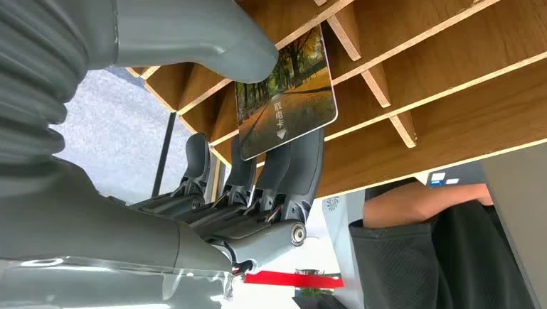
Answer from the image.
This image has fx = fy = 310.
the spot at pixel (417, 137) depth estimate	15.0 cm.
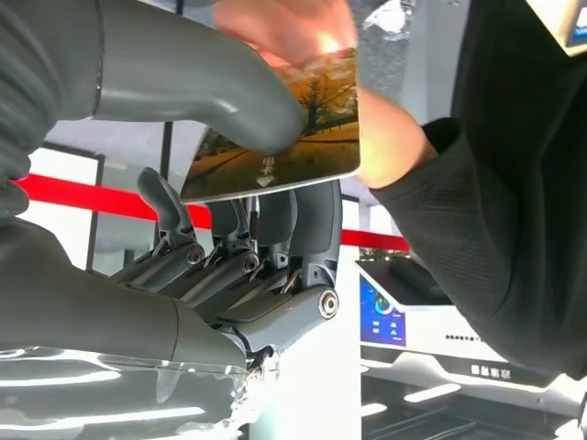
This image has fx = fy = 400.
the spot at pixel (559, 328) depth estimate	46.0 cm.
